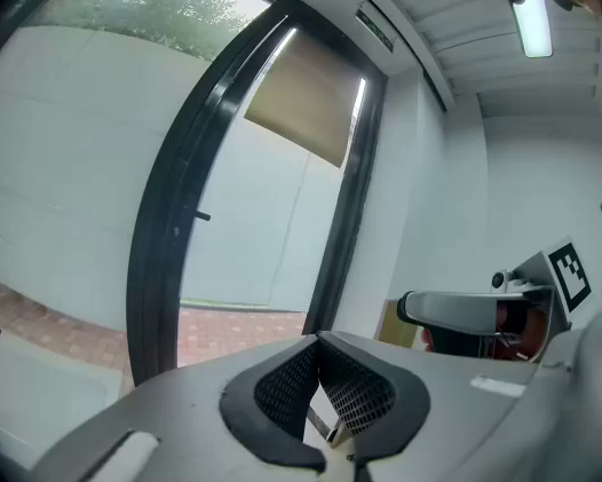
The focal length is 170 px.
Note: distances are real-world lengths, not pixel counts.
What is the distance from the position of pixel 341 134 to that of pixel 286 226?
0.623 meters

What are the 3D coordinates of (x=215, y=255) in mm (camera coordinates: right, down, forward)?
(-341, 60, 654)

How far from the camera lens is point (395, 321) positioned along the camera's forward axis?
71.2 centimetres

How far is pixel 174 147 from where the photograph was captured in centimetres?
44.3

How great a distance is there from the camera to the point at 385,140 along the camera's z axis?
2.982 ft

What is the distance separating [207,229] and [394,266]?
806mm

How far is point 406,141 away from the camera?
789 mm

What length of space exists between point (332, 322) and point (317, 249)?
0.443 m

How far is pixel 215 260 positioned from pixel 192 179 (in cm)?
32.3

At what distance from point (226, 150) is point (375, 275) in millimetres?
872

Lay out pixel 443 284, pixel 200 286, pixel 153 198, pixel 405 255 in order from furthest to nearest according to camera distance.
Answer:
pixel 443 284
pixel 405 255
pixel 200 286
pixel 153 198

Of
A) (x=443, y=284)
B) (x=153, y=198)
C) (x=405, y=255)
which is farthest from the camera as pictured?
(x=443, y=284)

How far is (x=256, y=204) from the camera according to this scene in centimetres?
71.4

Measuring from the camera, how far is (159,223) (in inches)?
18.35

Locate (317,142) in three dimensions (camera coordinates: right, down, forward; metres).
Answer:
(0.081, -0.510, 0.814)

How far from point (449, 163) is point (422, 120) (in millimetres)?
450

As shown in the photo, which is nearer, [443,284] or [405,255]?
[405,255]

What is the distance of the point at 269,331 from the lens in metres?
1.508

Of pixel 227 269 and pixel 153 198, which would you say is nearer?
pixel 153 198

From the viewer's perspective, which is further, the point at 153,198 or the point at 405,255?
the point at 405,255

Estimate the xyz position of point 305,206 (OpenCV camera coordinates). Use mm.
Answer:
(19, -167, 825)

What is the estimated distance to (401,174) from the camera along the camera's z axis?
0.789 meters

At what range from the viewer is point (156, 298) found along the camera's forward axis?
51.7cm
